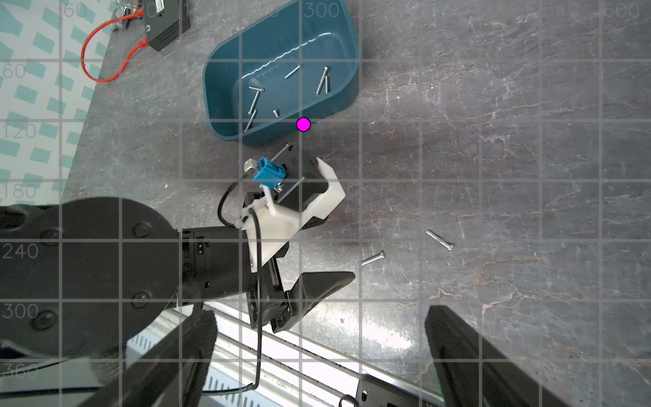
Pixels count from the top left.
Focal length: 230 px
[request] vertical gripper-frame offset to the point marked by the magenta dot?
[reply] up 2.5cm
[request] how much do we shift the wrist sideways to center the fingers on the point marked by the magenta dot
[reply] left 3.0cm
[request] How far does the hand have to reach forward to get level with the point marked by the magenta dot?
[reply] ~30.0cm
